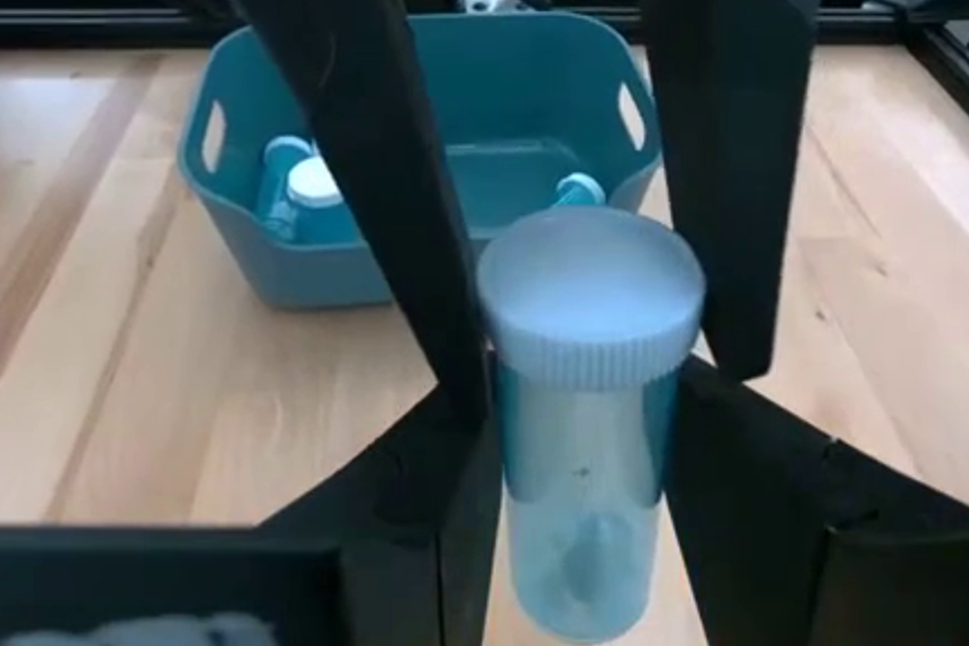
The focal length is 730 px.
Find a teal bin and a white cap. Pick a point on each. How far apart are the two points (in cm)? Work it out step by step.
Teal bin: pixel (532, 72), depth ≈ 40.2 cm
White cap: pixel (586, 274), depth ≈ 8.2 cm
Difference in the image plane ≈ 10.2 cm
Depth difference = 40.2 − 8.2 = 32.0 cm
Total distance = √(difference in the image plane² + depth difference²) = √(10.2² + 32.0²) = 33.6 cm
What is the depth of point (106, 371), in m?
0.308
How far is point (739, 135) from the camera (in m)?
0.073
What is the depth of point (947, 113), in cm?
47.5
